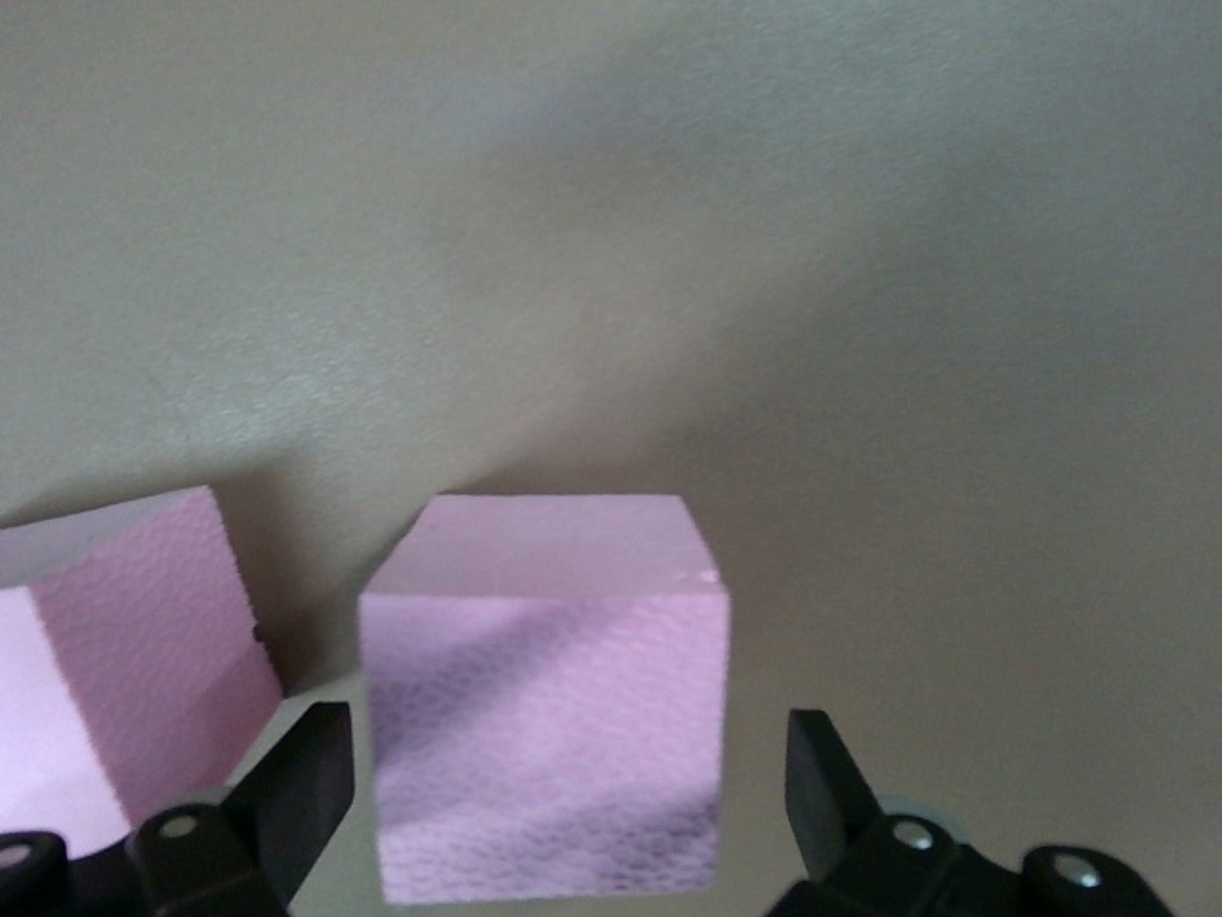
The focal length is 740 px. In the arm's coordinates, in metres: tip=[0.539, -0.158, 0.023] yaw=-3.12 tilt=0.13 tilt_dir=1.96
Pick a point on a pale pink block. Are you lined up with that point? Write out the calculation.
Pale pink block: pixel (138, 679)
Where the gripper would land: (570, 746)
Error right in the image ≈ -0.081 m
Error up in the image ≈ 0.029 m
Image right, in the arm's axes = (cos(yaw), sin(yaw)) = (cos(-3.12), sin(-3.12)) = (-1.000, -0.022)
Image up, in the arm's axes = (-sin(yaw), cos(yaw)) = (0.022, -1.000)
Move = error right · image right + error up · image up = -0.081 · (-1.000, -0.022) + 0.029 · (0.022, -1.000) = (0.082, -0.027) m
New position = tip + move = (0.539, -0.158) + (0.082, -0.027) = (0.621, -0.185) m
Length of the move = √(0.082² + (-0.027)²) = 0.086 m
Lined up (within 0.02 m)? 0.086 ≥ 0.02, so no
